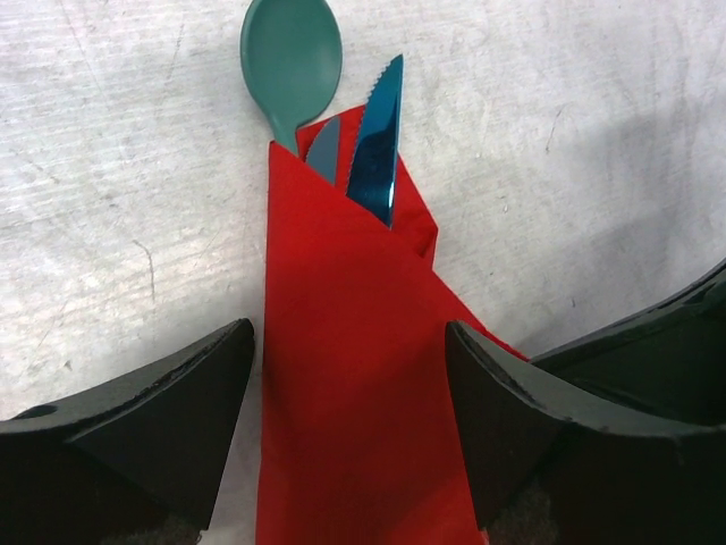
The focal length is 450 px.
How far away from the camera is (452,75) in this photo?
0.18 meters

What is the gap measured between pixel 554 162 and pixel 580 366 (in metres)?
0.10

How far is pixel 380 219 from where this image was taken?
0.539 feet

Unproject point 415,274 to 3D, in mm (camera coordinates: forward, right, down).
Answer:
(156, 19, -1)

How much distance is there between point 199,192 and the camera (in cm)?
15.2

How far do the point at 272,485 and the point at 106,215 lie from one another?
103 mm

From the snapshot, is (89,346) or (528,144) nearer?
(89,346)

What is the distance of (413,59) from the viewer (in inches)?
7.08

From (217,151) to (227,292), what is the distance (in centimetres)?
4.9

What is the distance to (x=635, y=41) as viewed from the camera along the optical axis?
0.712 ft

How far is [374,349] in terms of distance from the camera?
0.15 m

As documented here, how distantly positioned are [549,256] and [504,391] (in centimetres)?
12.2

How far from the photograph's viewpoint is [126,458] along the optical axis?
7.4 centimetres

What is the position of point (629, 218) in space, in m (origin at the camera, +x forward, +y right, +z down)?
(0.209, 0.127, -0.028)

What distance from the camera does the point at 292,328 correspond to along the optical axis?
0.479 feet

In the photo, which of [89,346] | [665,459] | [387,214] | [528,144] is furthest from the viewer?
[528,144]

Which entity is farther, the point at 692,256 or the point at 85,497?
the point at 692,256

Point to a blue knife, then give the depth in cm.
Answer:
(377, 136), 16.9 cm

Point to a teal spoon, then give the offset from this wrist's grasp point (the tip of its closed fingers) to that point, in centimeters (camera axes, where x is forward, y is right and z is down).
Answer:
[292, 58], offset (0.4, -1.9, -9.3)
